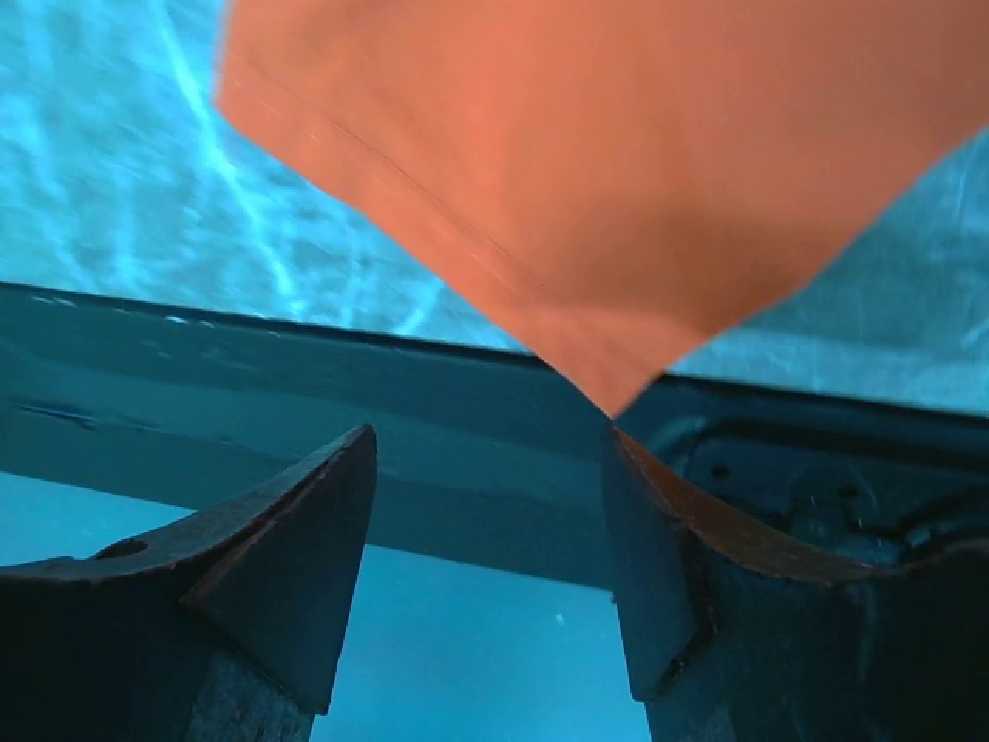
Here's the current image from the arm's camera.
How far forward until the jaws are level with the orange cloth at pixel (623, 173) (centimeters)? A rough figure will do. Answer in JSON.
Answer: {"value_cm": 6}
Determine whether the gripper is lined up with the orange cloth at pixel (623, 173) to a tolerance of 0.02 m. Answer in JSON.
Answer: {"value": false}
